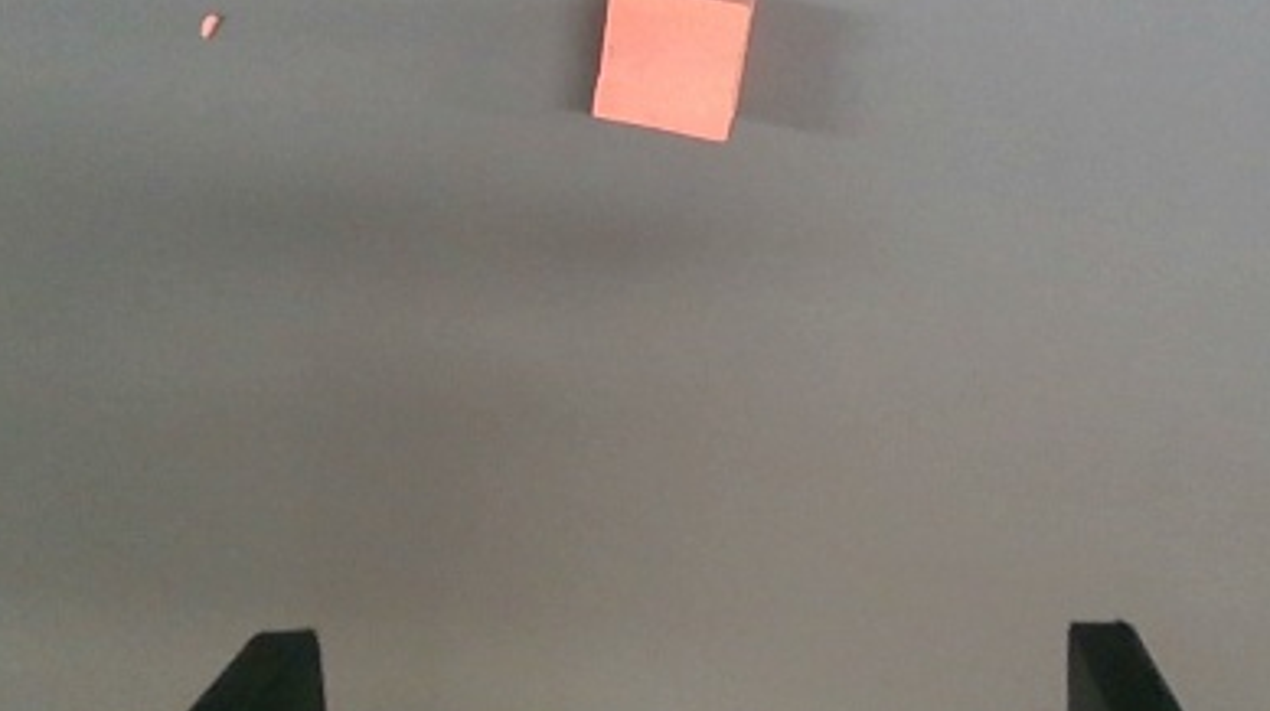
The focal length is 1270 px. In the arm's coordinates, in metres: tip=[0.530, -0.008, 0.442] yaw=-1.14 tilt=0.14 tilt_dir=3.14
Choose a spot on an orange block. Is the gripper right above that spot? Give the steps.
Orange block: pixel (677, 30)
Spot straight below the gripper: (807, 77)
Offset right in the image ~ -0.053 m
Offset up in the image ~ 0.030 m
Image right, in the arm's axes = (cos(yaw), sin(yaw)) = (cos(-1.14), sin(-1.14)) = (0.418, -0.909)
Image up, in the arm's axes = (-sin(yaw), cos(yaw)) = (0.909, 0.418)
Move = offset right * image right + offset up * image up = -0.053 * (0.418, -0.909) + 0.030 * (0.909, 0.418) = (0.005, 0.061) m
Goal = tip + move = (0.530, -0.008) + (0.005, 0.061) = (0.535, 0.053) m
Length of the move = sqrt(0.005**2 + 0.061**2) = 0.061 m
Lined up (within 0.02 m)? 0.061 >= 0.02, so no
